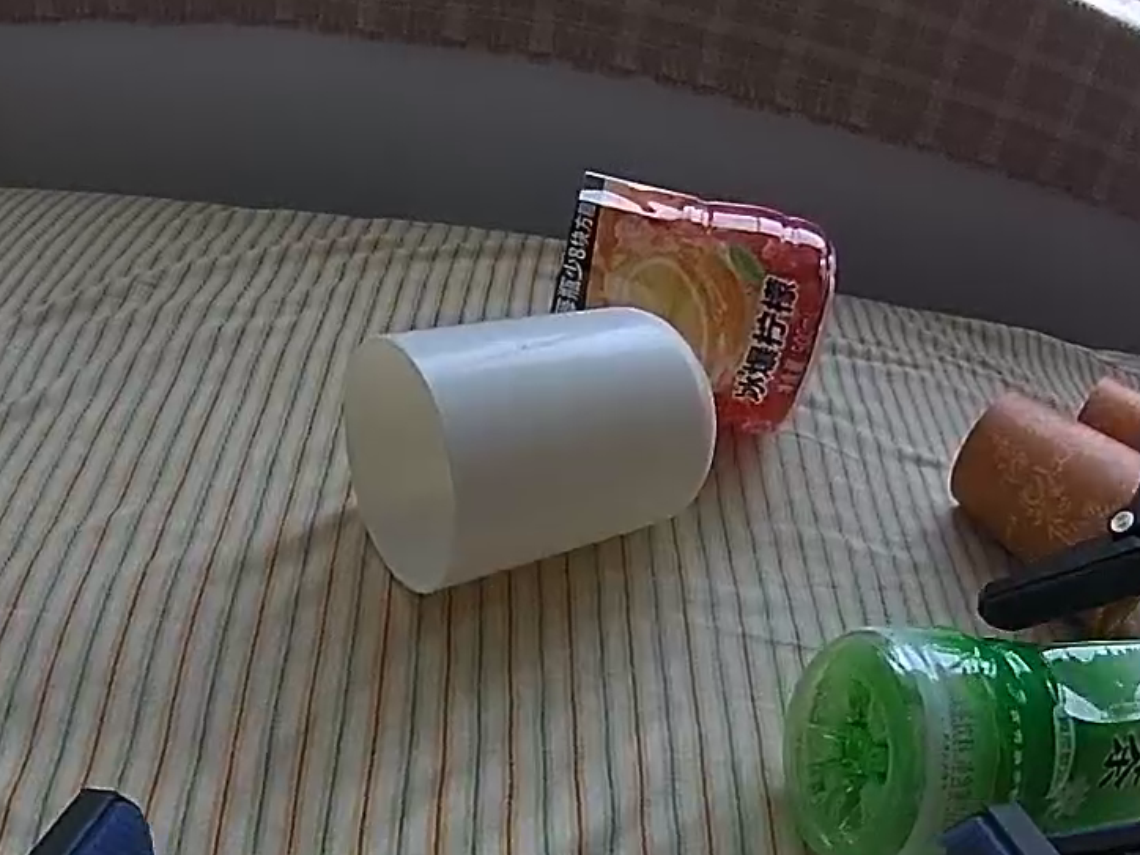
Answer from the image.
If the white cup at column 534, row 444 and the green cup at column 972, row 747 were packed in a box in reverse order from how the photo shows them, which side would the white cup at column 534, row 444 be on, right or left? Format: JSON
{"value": "right"}
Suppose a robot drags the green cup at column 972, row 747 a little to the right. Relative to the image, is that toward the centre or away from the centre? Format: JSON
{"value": "away from the centre"}
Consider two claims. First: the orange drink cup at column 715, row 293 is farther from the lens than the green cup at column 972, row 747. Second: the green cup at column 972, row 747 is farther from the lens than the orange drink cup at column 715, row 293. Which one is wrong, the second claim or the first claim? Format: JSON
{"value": "the second claim"}
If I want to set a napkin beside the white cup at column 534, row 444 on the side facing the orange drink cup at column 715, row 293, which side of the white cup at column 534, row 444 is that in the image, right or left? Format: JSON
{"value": "right"}
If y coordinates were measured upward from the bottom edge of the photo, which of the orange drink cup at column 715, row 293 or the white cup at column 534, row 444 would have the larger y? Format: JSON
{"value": "the orange drink cup"}
